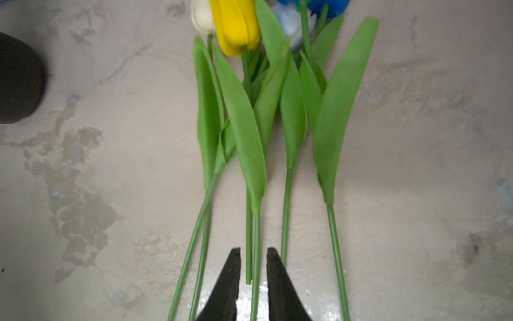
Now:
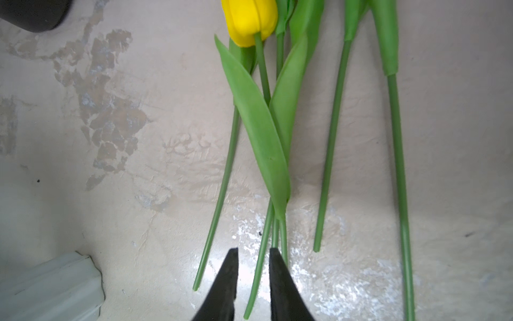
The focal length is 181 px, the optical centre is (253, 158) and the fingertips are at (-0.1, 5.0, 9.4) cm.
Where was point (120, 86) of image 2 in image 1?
[91, 181]
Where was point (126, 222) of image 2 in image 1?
[95, 318]
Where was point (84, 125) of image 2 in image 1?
[53, 217]
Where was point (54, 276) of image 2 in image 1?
out of view
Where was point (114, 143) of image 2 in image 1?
[84, 237]
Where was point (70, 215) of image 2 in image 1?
[35, 309]
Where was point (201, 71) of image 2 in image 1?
[168, 176]
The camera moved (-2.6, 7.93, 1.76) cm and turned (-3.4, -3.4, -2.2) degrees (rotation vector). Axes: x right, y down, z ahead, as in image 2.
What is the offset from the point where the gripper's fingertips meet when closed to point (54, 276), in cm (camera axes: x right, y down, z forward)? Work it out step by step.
Match in image 1: out of view, so can't triangulate
Depth ≈ 18.3 cm
Right of the camera ≈ -20.3 cm
Down from the camera ≈ 11.2 cm
Offset = (right, down, depth) - fingertips = (-20.3, 11.2, 18.3) - (-0.1, 5.0, 9.4) = (-20.2, 6.2, 8.9) cm
If I closed now, would that point be between the fingertips? no
